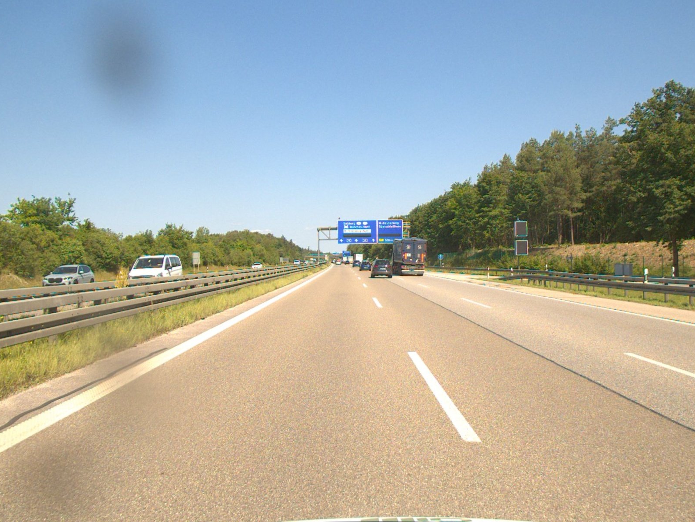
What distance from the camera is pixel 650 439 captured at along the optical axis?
5959 millimetres

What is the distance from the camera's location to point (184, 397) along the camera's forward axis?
25.6ft

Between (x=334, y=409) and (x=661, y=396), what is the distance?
3768 millimetres

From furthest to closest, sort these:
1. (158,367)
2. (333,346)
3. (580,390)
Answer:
(333,346) > (158,367) > (580,390)

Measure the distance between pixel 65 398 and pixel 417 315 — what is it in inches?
499

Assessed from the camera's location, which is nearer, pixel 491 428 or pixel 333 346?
pixel 491 428

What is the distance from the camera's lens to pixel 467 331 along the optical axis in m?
15.2

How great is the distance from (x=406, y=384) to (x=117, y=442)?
3882 mm

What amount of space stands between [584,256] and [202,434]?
247 feet

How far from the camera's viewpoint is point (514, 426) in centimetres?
645

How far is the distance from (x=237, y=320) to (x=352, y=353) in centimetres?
661

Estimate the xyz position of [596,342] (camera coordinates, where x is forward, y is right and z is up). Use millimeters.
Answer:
(12933, 4649, -1464)

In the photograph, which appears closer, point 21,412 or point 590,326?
point 21,412

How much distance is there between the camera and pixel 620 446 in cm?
577

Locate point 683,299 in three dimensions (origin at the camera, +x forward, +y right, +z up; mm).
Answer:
(27401, 13379, -1480)

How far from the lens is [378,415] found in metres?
6.90

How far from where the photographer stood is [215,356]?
10943 mm

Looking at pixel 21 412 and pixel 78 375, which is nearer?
pixel 21 412

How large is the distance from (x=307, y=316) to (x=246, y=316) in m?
1.62

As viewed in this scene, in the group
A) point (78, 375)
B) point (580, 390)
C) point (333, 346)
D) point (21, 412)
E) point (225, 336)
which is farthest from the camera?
point (225, 336)

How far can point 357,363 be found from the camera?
407 inches

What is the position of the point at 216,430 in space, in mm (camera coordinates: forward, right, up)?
(6344, -1167, -1448)

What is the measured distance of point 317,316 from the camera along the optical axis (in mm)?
19011
